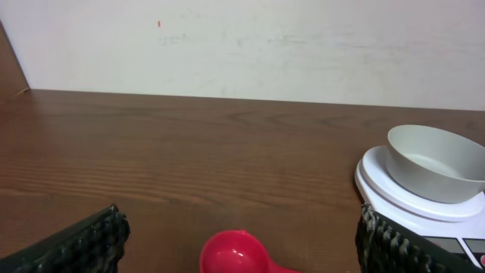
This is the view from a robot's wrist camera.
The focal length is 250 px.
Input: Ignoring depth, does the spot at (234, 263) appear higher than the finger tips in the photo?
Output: No.
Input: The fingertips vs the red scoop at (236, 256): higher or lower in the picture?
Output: Higher.
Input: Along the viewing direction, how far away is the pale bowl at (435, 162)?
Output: 34.4 centimetres.
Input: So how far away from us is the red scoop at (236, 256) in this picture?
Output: 24.5 centimetres.
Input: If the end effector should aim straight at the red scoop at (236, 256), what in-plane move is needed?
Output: Left by 0.8 centimetres, down by 14.3 centimetres.
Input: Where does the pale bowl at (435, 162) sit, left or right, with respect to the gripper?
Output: Right.
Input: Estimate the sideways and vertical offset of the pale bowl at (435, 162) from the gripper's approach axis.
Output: Right by 26.8 centimetres, down by 11.2 centimetres.
